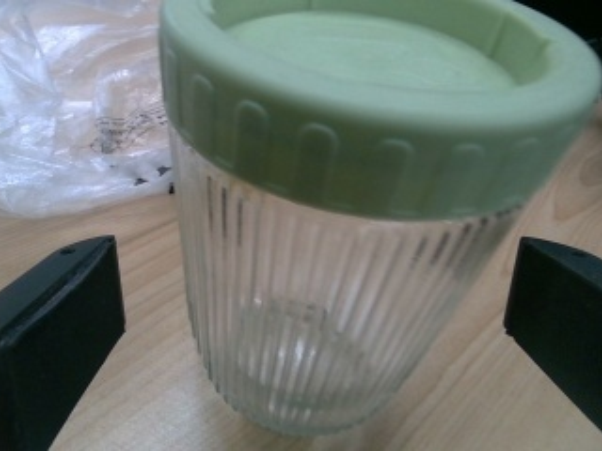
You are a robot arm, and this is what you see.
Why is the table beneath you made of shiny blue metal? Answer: It isn't blue metal; the surface is light brown with a wood grain.
How far is the jar at 332,282 from where the picture was taken (millimeters)? Reply in plain English. Answer: The camera is 75 mm from the jar at 332,282.
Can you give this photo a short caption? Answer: Ribbed clear jar with a green lid
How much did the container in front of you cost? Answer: Can't tell from the photo.
Please estimate how far the jar at 332,282 lies from pixel 239,25. [millimeters] Reply in plain English. Answer: Roughly 61 mm in a straight line.
